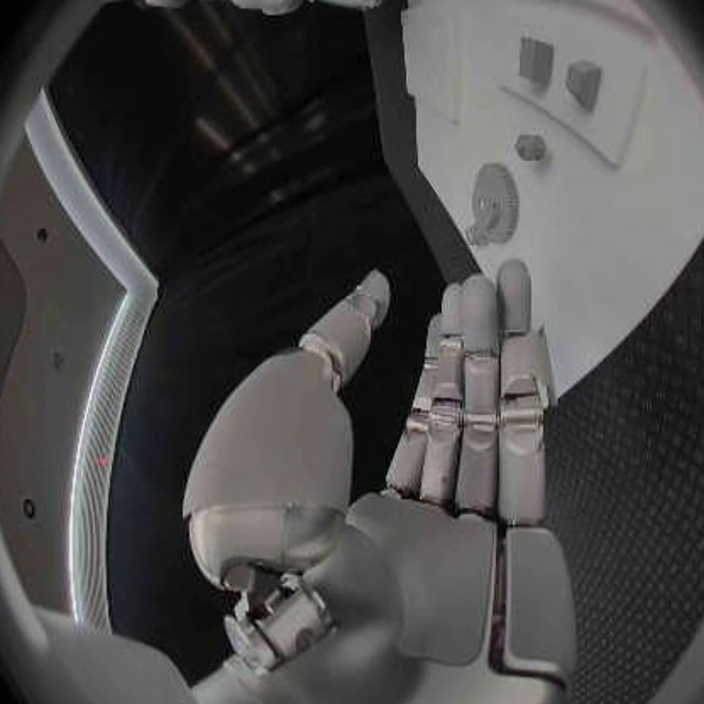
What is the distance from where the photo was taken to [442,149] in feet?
0.820

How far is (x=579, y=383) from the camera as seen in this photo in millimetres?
120

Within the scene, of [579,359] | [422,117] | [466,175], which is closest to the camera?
[579,359]

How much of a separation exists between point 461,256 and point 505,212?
137 millimetres

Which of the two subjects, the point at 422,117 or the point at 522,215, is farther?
the point at 422,117

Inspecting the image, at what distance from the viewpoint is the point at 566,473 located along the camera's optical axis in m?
0.141

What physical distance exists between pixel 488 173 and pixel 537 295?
9.9cm

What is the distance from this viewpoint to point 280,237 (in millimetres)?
1129

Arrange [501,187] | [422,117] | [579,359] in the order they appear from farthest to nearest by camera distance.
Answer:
[422,117] > [501,187] > [579,359]

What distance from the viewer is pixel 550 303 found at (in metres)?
0.141

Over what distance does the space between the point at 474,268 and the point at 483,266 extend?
21 millimetres

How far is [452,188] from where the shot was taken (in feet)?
0.844

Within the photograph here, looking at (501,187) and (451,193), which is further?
(451,193)

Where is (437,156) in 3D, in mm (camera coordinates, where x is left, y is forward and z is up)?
(-116, 272, 225)

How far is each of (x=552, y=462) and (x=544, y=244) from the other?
0.167 metres

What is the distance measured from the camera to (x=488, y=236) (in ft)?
0.631

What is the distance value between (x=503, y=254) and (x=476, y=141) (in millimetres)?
99

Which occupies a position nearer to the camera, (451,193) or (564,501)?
(564,501)

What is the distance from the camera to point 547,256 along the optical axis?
133mm

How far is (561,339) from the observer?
0.136 metres

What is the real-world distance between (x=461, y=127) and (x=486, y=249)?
0.116 meters

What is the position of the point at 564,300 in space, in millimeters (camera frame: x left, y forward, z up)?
(-156, 125, 33)

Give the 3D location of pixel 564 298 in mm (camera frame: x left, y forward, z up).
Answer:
(-155, 124, 34)
